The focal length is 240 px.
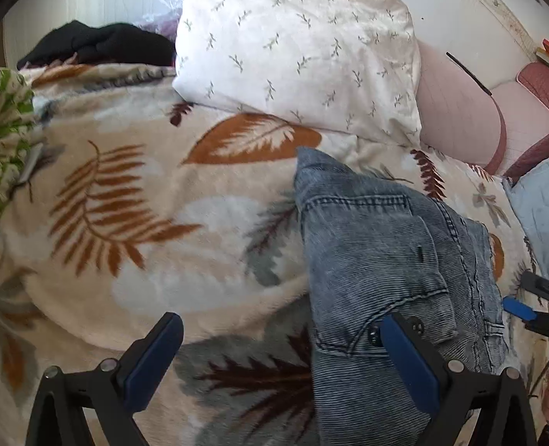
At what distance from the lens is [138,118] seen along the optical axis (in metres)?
0.24

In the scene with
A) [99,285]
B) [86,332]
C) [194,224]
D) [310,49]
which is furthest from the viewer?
[310,49]

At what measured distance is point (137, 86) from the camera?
10.41 inches

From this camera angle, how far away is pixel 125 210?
17.4 cm

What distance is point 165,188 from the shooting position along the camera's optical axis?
0.20 meters

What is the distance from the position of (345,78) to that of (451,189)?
0.824ft

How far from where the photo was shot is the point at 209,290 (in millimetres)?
155

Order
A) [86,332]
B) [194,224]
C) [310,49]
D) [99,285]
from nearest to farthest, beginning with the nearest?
[86,332] → [99,285] → [194,224] → [310,49]

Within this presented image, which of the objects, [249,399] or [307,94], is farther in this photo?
[307,94]

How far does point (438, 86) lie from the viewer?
0.34 m

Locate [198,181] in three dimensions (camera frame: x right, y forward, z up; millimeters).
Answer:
(-69, 209, 39)

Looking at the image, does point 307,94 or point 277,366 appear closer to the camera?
point 277,366

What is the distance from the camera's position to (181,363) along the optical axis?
12.2cm

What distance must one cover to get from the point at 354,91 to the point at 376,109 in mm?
44

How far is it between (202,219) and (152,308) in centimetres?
8.1

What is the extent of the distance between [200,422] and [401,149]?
42.3 centimetres

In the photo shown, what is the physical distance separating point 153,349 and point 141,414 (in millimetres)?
79

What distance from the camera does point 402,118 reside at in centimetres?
28.1

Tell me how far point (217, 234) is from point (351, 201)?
104mm

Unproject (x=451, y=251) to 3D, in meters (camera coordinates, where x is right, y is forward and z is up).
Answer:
(0.133, 0.142, -0.018)

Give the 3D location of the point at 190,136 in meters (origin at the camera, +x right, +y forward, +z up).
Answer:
(-0.094, 0.246, 0.099)

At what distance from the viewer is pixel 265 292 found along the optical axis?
0.16 metres

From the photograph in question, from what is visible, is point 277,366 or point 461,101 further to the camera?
point 461,101
